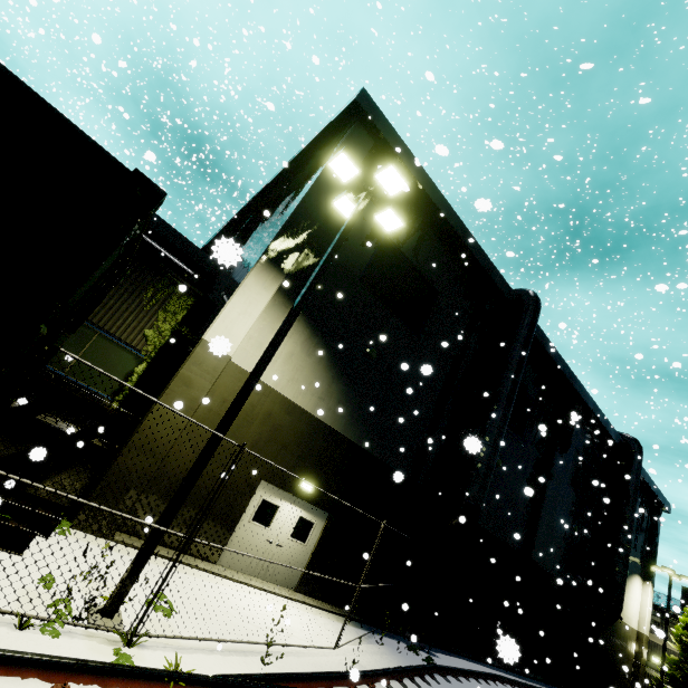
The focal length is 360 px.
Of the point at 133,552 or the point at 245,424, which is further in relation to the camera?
the point at 245,424

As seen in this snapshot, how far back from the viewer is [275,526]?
11.3 m

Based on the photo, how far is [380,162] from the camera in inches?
568

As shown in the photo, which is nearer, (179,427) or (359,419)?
(179,427)

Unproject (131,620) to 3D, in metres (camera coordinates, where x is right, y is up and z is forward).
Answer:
(-3.48, -4.50, 5.89)

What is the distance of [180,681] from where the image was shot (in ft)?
15.3

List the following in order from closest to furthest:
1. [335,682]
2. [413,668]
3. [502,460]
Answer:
[335,682] → [413,668] → [502,460]

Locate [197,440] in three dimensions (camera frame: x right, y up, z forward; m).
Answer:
(-4.10, -2.67, 9.98)

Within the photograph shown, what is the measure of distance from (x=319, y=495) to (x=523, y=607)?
46.6 ft

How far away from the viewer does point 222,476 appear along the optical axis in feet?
22.4

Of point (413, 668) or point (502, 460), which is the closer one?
point (413, 668)

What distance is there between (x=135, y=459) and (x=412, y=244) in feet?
41.7

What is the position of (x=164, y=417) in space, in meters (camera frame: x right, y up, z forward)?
(-4.56, -1.84, 9.08)

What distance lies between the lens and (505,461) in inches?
745

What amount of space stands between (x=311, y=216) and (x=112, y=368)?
7690 millimetres

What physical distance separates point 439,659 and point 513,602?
28.1 ft

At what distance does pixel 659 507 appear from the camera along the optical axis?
31.9 metres

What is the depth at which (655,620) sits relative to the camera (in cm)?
3083

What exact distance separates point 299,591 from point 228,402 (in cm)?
664

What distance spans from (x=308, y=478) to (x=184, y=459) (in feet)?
13.4

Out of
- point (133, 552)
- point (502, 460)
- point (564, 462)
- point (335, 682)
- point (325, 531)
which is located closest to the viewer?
point (335, 682)

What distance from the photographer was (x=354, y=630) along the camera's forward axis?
37.1ft

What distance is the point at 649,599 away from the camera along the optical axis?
1152 inches
